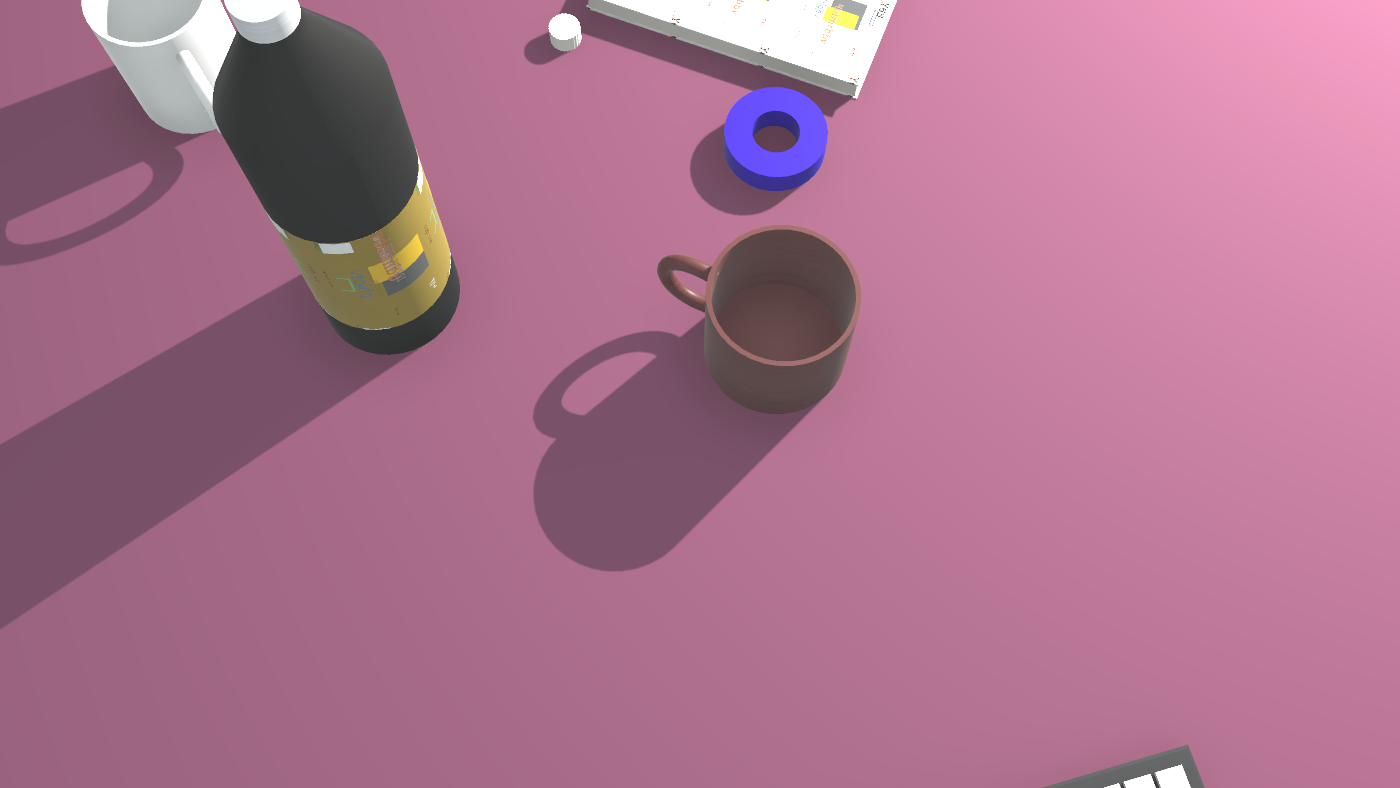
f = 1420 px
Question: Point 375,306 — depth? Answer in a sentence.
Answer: The camera is separated from point 375,306 by 83.7 cm.

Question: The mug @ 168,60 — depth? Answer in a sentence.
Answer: The camera is separated from the mug @ 168,60 by 88.5 cm.

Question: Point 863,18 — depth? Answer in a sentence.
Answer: The camera is separated from point 863,18 by 98.0 cm.

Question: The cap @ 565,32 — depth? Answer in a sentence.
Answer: The camera is separated from the cap @ 565,32 by 97.7 cm.

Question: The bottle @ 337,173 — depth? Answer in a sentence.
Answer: The camera is separated from the bottle @ 337,173 by 69.9 cm.

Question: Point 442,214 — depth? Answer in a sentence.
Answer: The camera is separated from point 442,214 by 94.1 cm.

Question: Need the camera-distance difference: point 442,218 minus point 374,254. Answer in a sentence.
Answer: The depth of point 442,218 exceeds that of point 374,254 by 15.8 cm.

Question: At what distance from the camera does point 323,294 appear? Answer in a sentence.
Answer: From the lens, point 323,294 is about 83.5 cm away.

